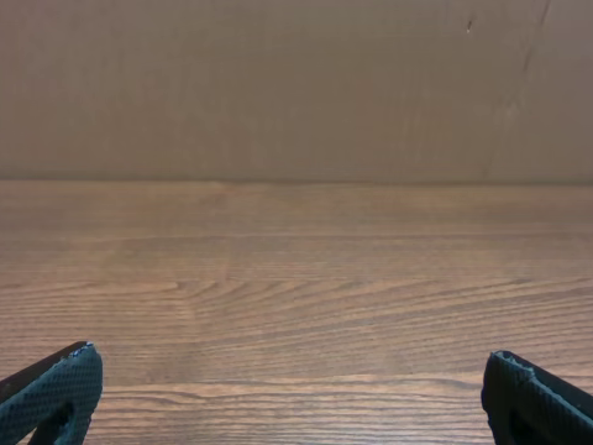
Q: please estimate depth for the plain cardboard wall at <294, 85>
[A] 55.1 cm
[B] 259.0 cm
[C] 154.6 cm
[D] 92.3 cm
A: A
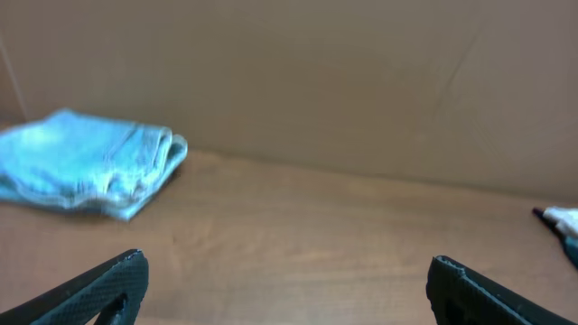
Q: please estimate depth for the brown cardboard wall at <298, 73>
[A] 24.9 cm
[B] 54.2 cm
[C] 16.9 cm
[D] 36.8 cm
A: B
